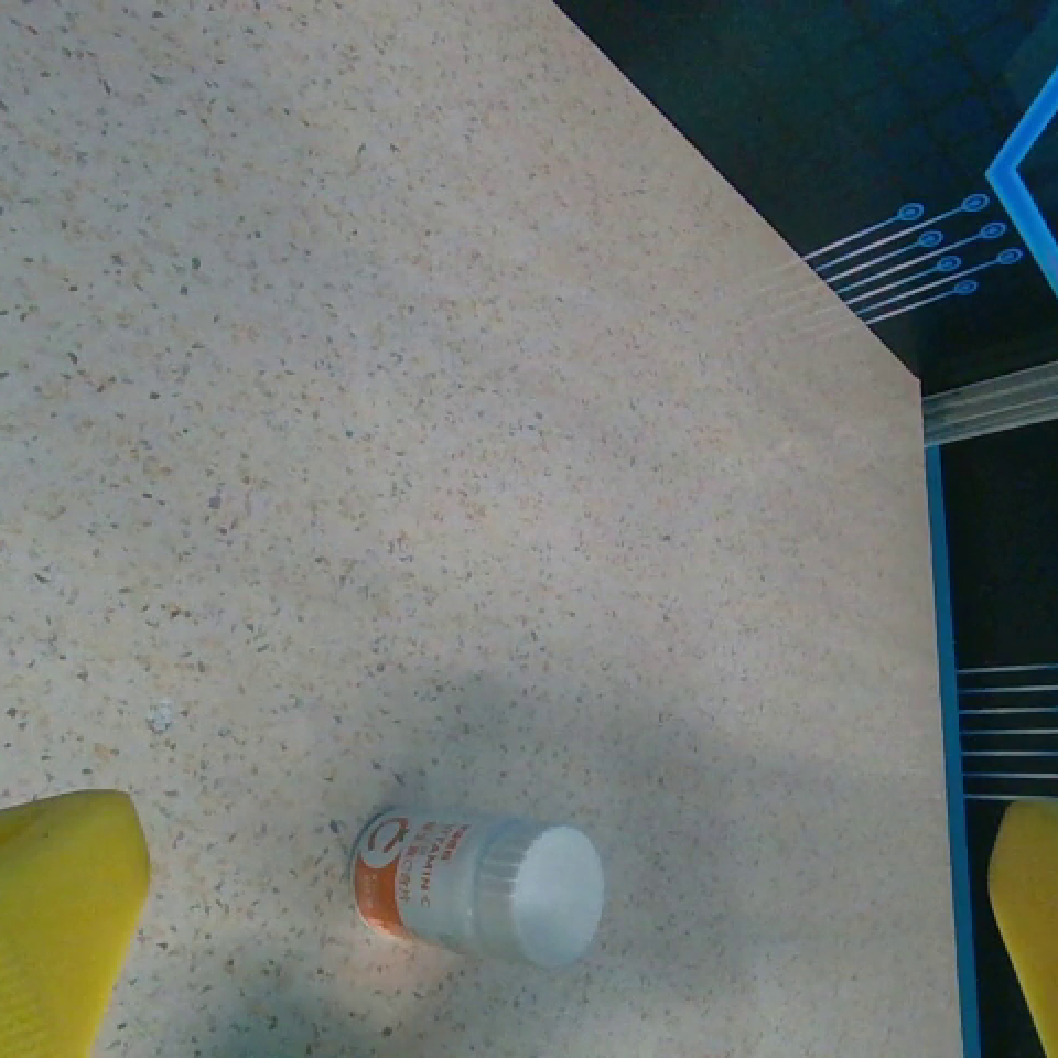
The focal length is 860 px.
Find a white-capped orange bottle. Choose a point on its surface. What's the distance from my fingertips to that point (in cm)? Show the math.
Where the fingertips would meet: at (564, 843), depth ≈ 9.3 cm
White-capped orange bottle: at (477, 880), depth ≈ 25.4 cm
Forward = object depth − fingertip depth = 25.4 − 9.3 = 16.1 cm
Right of the fingertips ≈ -2.4 cm
Down from the fingertips ≈ 7.0 cm
Distance = √(forward² + right² + down²) = √(16.1² + (-2.4)² + 7.0²) = 17.7 cm
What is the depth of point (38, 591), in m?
0.242
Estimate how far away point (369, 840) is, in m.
0.296
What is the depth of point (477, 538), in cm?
37.0
